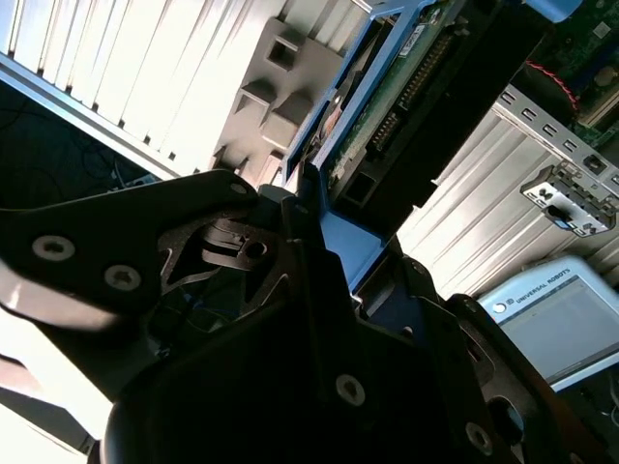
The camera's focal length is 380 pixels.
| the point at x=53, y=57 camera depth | 48.6 cm |
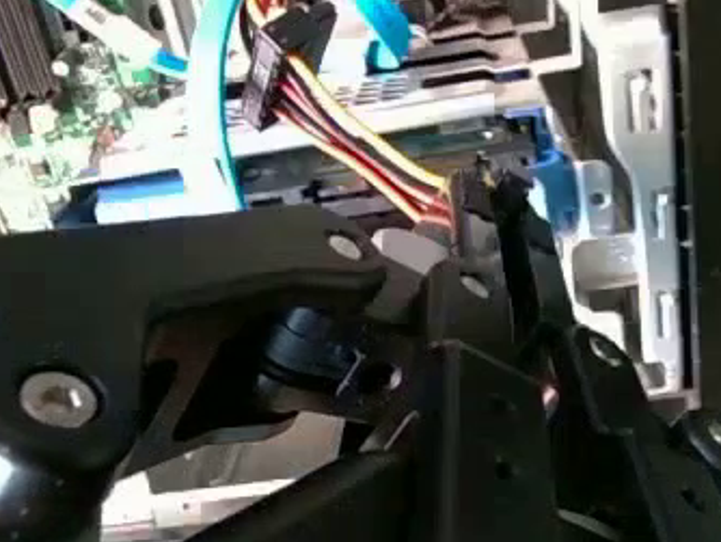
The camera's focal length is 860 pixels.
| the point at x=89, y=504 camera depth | 7.3 cm |
